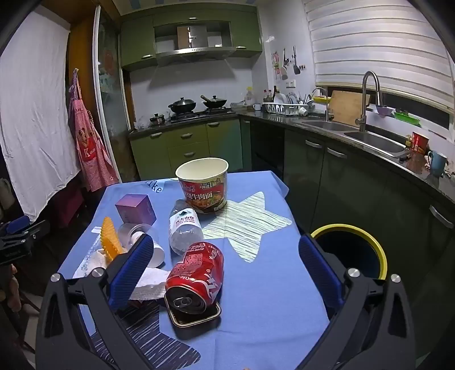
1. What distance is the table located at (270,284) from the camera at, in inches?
10.0
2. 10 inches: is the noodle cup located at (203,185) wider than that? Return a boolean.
false
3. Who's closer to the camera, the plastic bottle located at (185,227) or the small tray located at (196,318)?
small tray
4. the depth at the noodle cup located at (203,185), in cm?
39.6
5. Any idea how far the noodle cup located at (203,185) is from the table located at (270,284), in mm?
252
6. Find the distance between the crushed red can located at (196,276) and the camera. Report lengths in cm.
19.9
